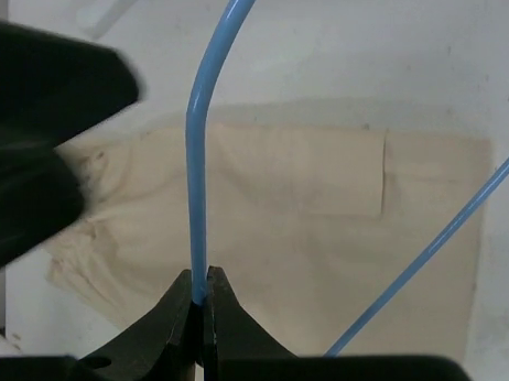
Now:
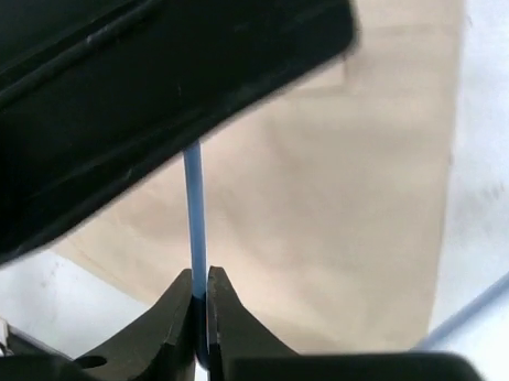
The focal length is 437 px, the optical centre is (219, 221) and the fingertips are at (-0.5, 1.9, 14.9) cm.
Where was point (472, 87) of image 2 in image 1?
[495, 229]
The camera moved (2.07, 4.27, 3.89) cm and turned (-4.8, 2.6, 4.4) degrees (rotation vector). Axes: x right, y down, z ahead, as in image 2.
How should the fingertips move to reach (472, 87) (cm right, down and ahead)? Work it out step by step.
Same point in image 1: (495, 229)
Lens distortion: small
Corrected for the turn = (495, 229) rotated by (4.8, -2.6, -4.4) degrees = (467, 173)
Shift in y = 173 - 87 = 86 px
Pixels from centre = 173 - 221 = -48 px
Depth = (focal length × move down - pixels from centre × move ahead) / shift = (437 × 4.27 - (-48) × 3.89) / 86 = (1865.99 - (-186.72)) / 86 = 2052.71 / 86 = 23.9 cm
Right of the camera ≈ 14.0 cm
Down from the camera ≈ -7.4 cm
From the fingertips = (right, down, depth) - fingertips = (14.0, -7.4, 23.9) - (-0.5, 1.9, 14.9) = (14.5, -9.3, 9.0) cm
Would closing now pinch that exact spot? no
